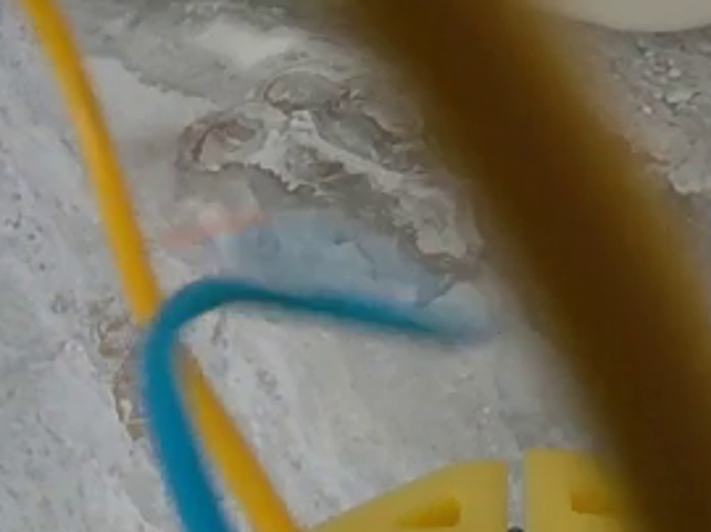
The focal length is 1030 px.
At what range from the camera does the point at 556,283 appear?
0.825ft

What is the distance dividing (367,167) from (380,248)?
1.03 inches

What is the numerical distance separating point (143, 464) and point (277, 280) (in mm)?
56

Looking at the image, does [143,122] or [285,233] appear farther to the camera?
[143,122]

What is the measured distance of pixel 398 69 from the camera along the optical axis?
0.298 m

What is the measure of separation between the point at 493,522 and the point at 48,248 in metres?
0.256

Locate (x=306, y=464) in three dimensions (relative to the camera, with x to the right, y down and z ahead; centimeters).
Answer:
(-1.1, 4.6, 25.7)

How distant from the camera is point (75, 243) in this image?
12.34 inches

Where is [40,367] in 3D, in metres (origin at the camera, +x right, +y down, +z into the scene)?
(-0.084, 0.026, 0.298)

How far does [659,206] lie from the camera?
25.0cm

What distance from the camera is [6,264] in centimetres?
31.9

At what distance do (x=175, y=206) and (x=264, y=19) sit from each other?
0.221 ft

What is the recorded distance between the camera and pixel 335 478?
0.253 metres

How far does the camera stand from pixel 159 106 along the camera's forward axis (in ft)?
1.068

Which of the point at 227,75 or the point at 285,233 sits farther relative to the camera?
the point at 227,75

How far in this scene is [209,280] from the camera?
28.9 cm

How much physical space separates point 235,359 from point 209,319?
0.60 inches

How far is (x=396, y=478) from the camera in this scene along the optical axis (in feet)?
0.811

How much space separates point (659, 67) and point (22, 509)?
19.9 centimetres

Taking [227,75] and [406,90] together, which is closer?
[406,90]

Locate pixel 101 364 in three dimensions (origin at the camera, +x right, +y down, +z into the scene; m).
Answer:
(-0.066, 0.025, 0.291)
